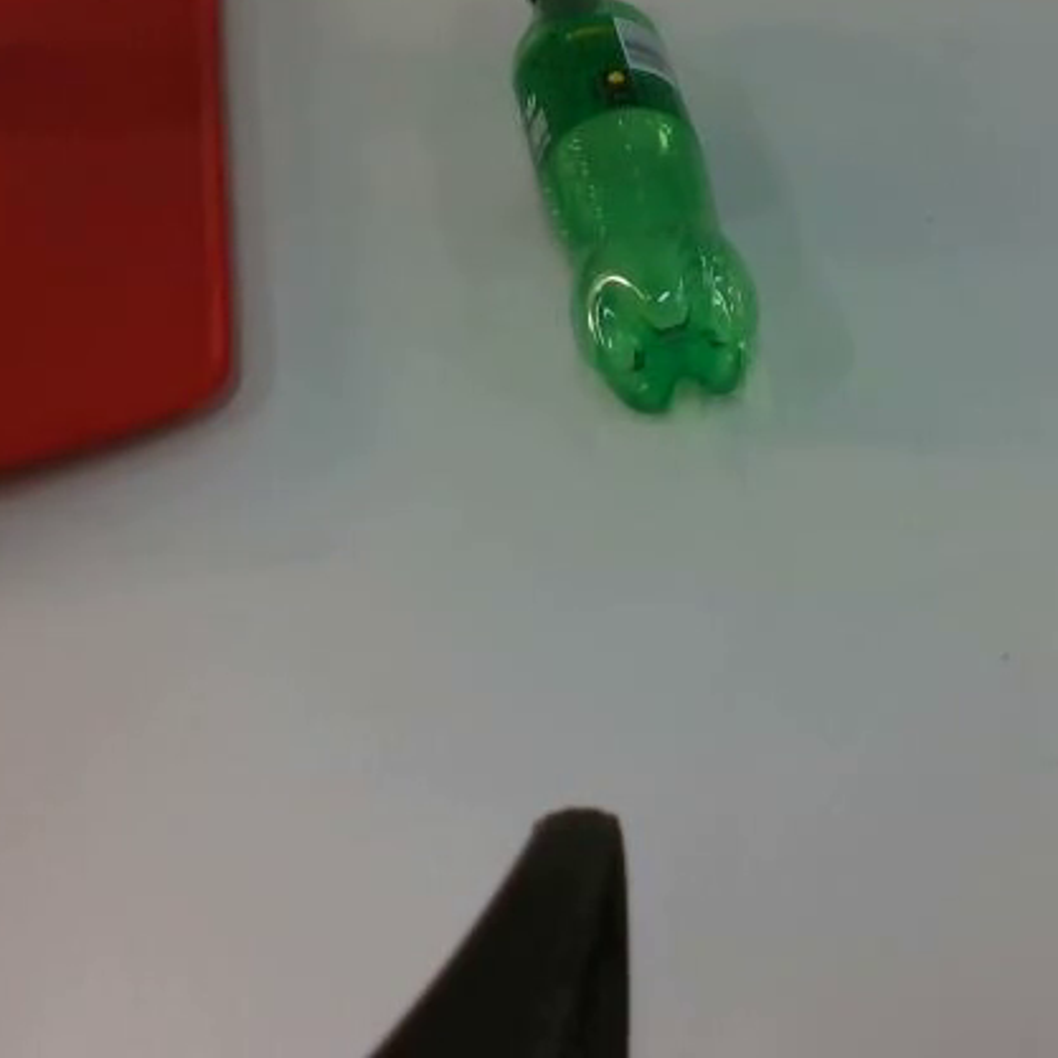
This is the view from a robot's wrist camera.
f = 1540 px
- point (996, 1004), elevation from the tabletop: 0.0 centimetres
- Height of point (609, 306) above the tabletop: 4.1 centimetres
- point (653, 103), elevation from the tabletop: 5.6 centimetres
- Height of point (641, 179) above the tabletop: 5.1 centimetres
